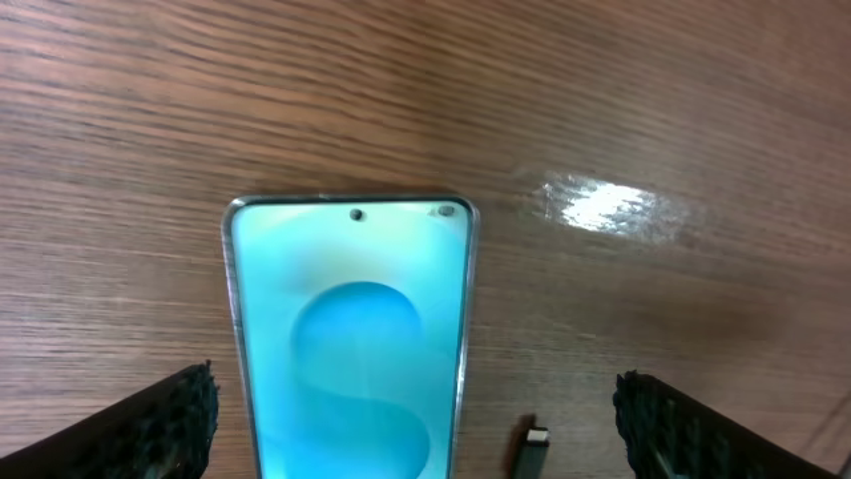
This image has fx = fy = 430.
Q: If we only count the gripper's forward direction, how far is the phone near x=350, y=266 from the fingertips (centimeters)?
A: 3.8 cm
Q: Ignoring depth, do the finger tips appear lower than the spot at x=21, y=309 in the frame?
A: yes
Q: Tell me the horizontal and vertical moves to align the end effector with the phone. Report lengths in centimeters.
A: left by 2.1 cm / up by 1.1 cm
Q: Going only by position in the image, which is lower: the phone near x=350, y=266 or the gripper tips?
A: the gripper tips
